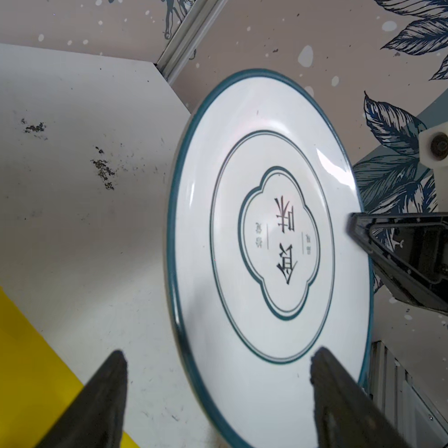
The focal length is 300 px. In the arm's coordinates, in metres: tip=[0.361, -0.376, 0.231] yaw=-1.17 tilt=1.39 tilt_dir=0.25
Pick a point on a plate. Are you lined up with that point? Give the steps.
Plate: at (269, 276)
Spot straight below the gripper: (199, 373)
Error right in the picture ≈ 0.042 m
Error up in the picture ≈ 0.052 m
Picture right, in the arm's axes = (cos(yaw), sin(yaw)) = (cos(-1.17), sin(-1.17)) = (0.390, -0.921)
Picture up, in the arm's axes = (-sin(yaw), cos(yaw)) = (0.921, 0.390)
Move = error right · picture right + error up · picture up = 0.042 · (0.390, -0.921) + 0.052 · (0.921, 0.390) = (0.064, -0.018) m
Target = tip + move = (0.361, -0.376) + (0.064, -0.018) = (0.425, -0.394) m
Length of the move = √(0.064² + (-0.018)²) = 0.066 m
Lined up (within 0.02 m)? 0.066 ≥ 0.02, so no
